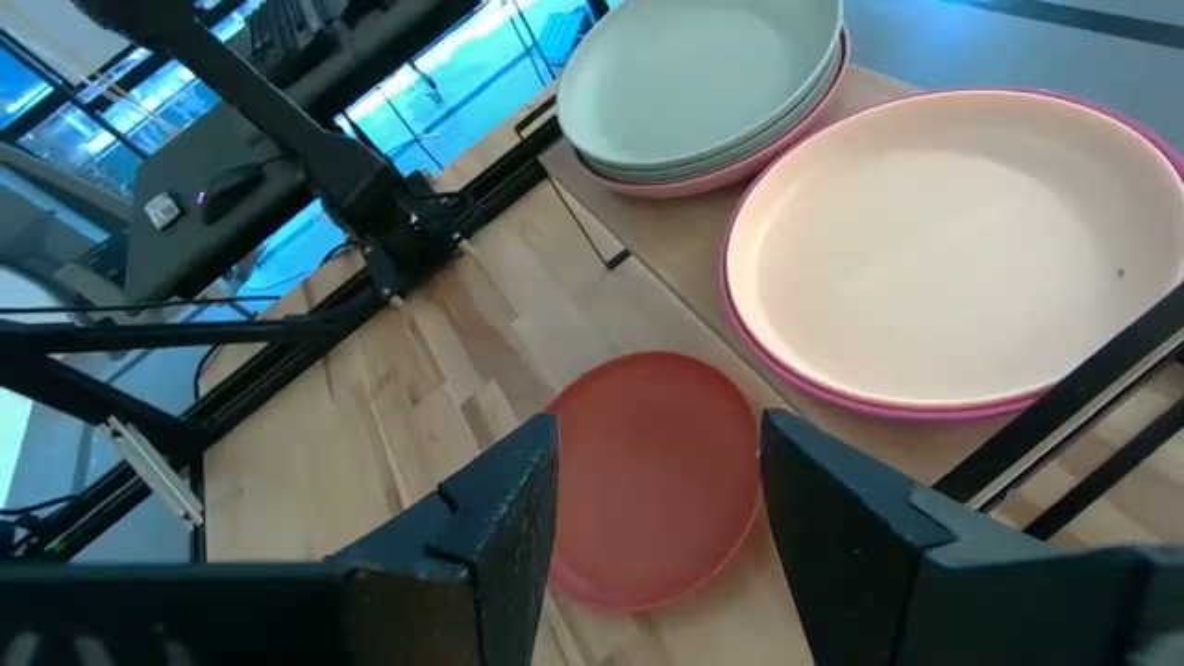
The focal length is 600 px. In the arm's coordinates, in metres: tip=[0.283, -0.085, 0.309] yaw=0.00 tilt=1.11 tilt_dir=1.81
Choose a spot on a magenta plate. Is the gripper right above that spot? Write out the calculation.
Magenta plate: at (907, 413)
Where the gripper would land: below the picture
Offset right in the picture ~ 0.053 m
Offset up in the picture ~ 0.070 m
Picture right, in the arm's axes = (cos(yaw), sin(yaw)) = (cos(0.00), sin(0.00)) = (1.000, 0.000)
Picture up, in the arm's axes = (-sin(yaw), cos(yaw)) = (0.000, 1.000)
Move = offset right * picture right + offset up * picture up = 0.053 * (1.000, 0.000) + 0.070 * (0.000, 1.000) = (0.053, 0.070) m
New position = tip + move = (0.283, -0.085) + (0.053, 0.070) = (0.336, -0.015) m
Length of the move = sqrt(0.053**2 + 0.070**2) = 0.088 m
Lined up (within 0.02 m)? 0.088 >= 0.02, so no
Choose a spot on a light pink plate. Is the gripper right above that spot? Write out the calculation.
Light pink plate: at (700, 185)
Where the gripper would land: below the picture
Offset right in the picture ~ -0.013 m
Offset up in the picture ~ 0.243 m
Picture right, in the arm's axes = (cos(yaw), sin(yaw)) = (cos(0.00), sin(0.00)) = (1.000, 0.000)
Picture up, in the arm's axes = (-sin(yaw), cos(yaw)) = (0.000, 1.000)
Move = offset right * picture right + offset up * picture up = -0.013 * (1.000, 0.000) + 0.243 * (0.000, 1.000) = (-0.013, 0.243) m
New position = tip + move = (0.283, -0.085) + (-0.013, 0.243) = (0.270, 0.158) m
Length of the move = sqrt((-0.013)**2 + 0.243**2) = 0.243 m
Lined up (within 0.02 m)? 0.243 >= 0.02, so no
